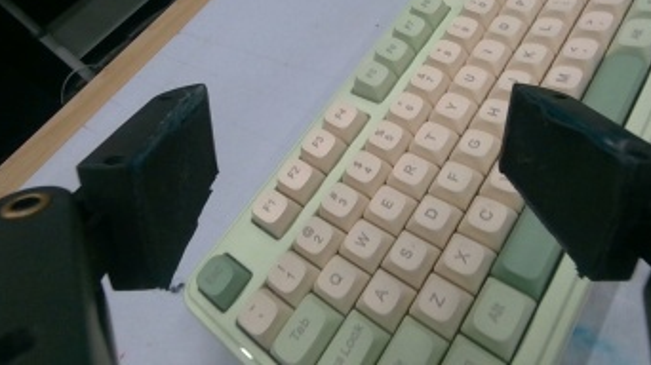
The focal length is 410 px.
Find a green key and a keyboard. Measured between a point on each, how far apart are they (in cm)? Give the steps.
Green key: pixel (223, 276), depth ~ 17.6 cm
Keyboard: pixel (385, 261), depth ~ 16.5 cm
Gap in the image plane ~ 6.8 cm
Depth gap = 17.6 - 16.5 = 1.1 cm
Straight-line distance = sqrt(gap in the image plane**2 + depth gap**2) = sqrt(6.8**2 + 1.1**2) = 6.9 cm
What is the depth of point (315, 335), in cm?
15.5
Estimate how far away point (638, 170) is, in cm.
6.9
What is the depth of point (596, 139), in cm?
7.6
